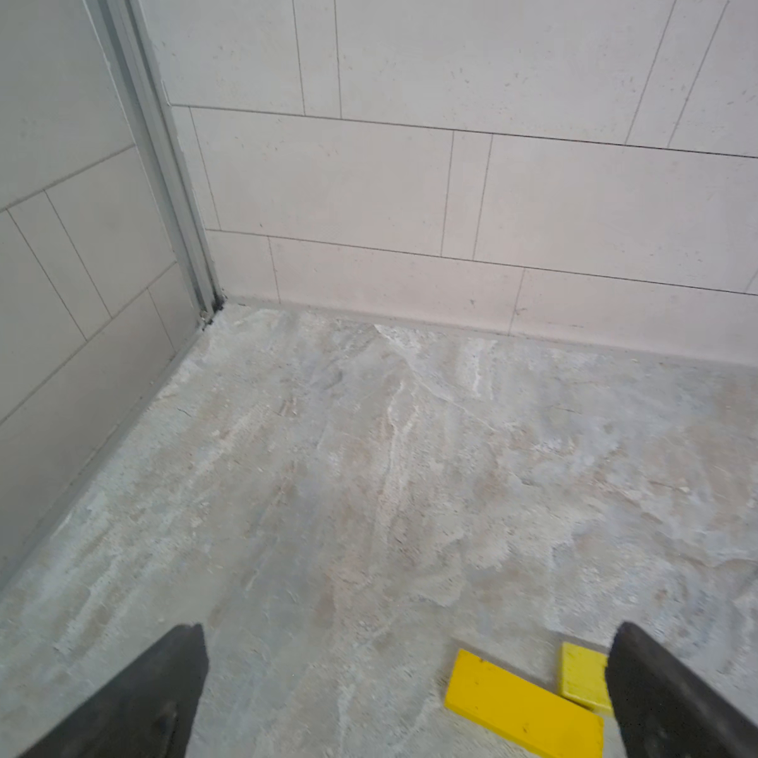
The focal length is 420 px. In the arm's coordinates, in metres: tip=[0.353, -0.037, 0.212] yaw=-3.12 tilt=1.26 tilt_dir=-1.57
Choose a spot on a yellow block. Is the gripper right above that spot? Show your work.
Yellow block: pixel (584, 688)
Going straight down, the gripper lands: below the image
Offset right in the image ≈ 0.119 m
Offset up in the image ≈ 0.032 m
Image right, in the arm's axes = (cos(yaw), sin(yaw)) = (cos(-3.12), sin(-3.12)) = (-1.000, -0.022)
Image up, in the arm's axes = (-sin(yaw), cos(yaw)) = (0.022, -1.000)
Move = offset right × image right + offset up × image up = 0.119 × (-1.000, -0.022) + 0.032 × (0.022, -1.000) = (-0.118, -0.035) m
Target = tip + move = (0.353, -0.037) + (-0.118, -0.035) = (0.235, -0.072) m
Distance to move = √((-0.118)² + (-0.035)²) = 0.123 m
Lined up (within 0.02 m)? 0.123 ≥ 0.02, so no
